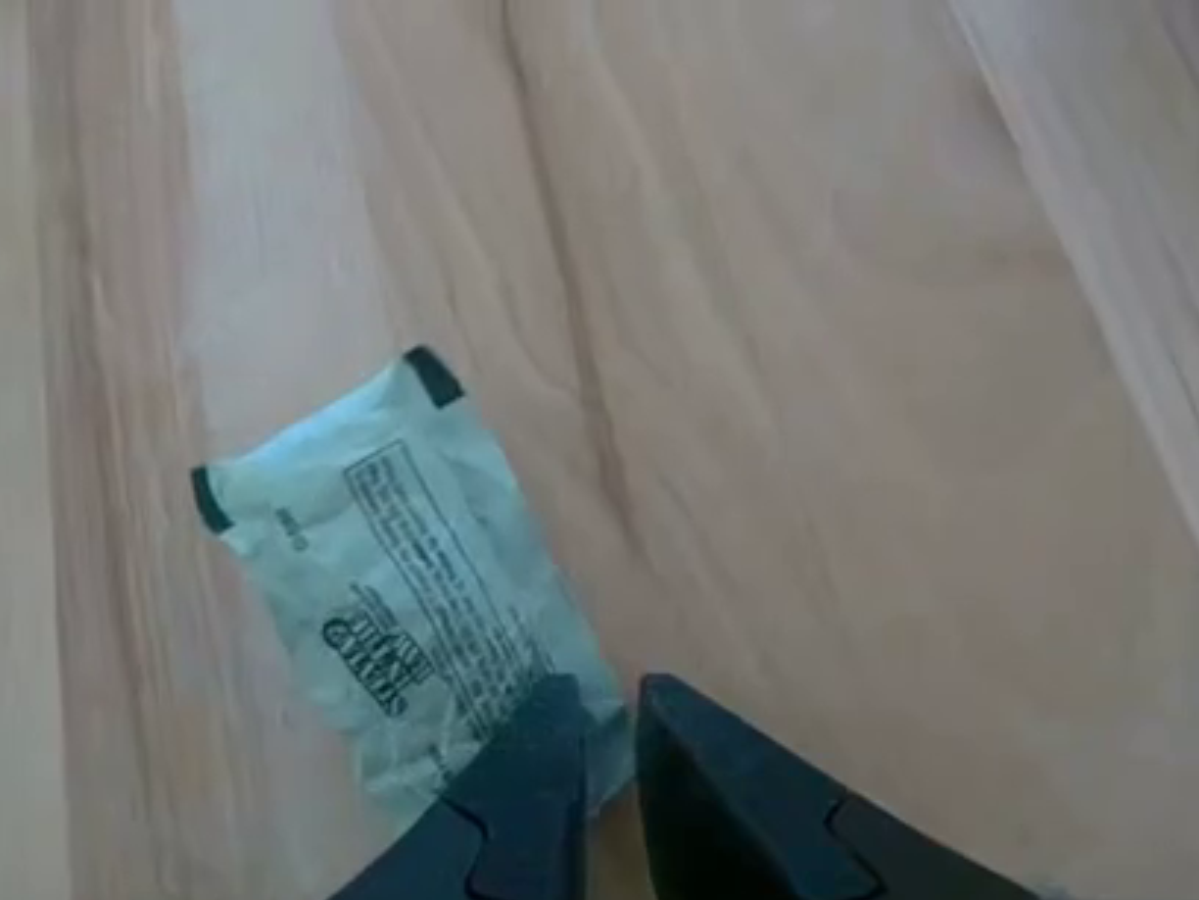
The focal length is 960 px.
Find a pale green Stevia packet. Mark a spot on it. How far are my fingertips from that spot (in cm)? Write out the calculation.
Where the fingertips would meet: pixel (601, 706), depth ≈ 11.0 cm
Pale green Stevia packet: pixel (398, 577), depth ≈ 10.3 cm
Forward = object depth - fingertip depth = 10.3 - 11.0 = -0.7 cm
Right of the fingertips ≈ -2.2 cm
Down from the fingertips ≈ -1.5 cm
Total distance = √(forward² + right² + down²) = √((-0.7)² + (-2.2)² + (-1.5)²) = 2.8 cm
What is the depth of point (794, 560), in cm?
11.0
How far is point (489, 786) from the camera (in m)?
0.08
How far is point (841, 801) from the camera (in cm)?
7.3
